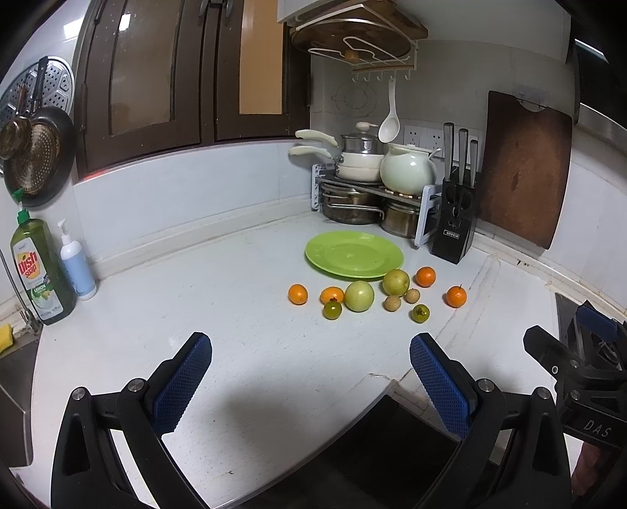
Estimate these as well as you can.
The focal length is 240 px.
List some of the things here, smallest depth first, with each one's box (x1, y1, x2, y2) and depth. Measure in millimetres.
- green round fruit: [411, 304, 430, 323], 348 mm
- green round fruit: [323, 299, 342, 320], 362 mm
- green round fruit: [344, 281, 375, 312], 369 mm
- orange fruit: [446, 286, 467, 308], 374 mm
- orange fruit: [320, 286, 344, 304], 385 mm
- orange fruit: [288, 284, 308, 305], 391 mm
- green round fruit: [382, 269, 410, 297], 395 mm
- orange fruit: [415, 267, 436, 287], 429 mm
- black knife block: [431, 180, 477, 264], 513 mm
- green plate: [305, 231, 404, 279], 553 mm
- white ladle: [378, 75, 400, 143], 605 mm
- stainless steel pot: [381, 200, 420, 238], 638 mm
- stainless steel pot: [320, 182, 384, 225], 673 mm

